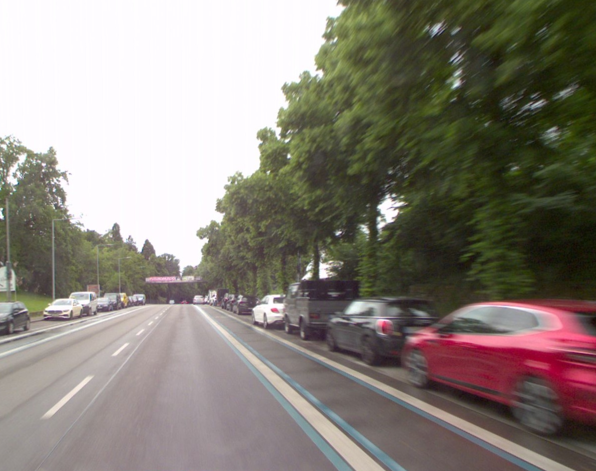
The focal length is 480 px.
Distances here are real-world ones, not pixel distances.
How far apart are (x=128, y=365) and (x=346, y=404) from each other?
483 cm

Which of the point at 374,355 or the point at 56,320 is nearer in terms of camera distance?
the point at 374,355

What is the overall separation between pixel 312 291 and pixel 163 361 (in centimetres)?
656

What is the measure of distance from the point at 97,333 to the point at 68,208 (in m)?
43.3

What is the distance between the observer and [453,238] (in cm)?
2423

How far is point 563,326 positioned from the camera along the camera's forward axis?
19.3 feet

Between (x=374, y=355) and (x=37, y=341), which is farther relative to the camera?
(x=37, y=341)

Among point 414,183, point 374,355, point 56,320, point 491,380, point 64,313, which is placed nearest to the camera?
point 491,380

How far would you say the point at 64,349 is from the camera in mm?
12201

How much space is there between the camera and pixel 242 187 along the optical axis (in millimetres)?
25617

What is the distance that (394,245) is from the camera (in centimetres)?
2951

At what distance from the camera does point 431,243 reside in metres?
27.0

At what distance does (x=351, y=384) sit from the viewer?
816cm

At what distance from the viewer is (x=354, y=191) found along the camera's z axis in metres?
21.2

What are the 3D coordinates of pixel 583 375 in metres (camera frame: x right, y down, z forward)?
(2.66, 1.38, 5.45)

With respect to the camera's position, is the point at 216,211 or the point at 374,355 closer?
the point at 374,355

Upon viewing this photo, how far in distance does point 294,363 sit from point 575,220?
40.4ft

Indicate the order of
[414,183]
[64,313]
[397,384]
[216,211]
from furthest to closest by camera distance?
[216,211] > [64,313] > [414,183] > [397,384]

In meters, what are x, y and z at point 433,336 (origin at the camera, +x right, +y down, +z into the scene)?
(1.91, 1.52, 7.85)

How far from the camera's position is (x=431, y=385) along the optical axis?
8.20 m

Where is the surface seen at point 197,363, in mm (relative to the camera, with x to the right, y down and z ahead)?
(-2114, 2635, 9821)

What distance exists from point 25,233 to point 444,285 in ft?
146

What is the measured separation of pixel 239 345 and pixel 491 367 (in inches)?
313
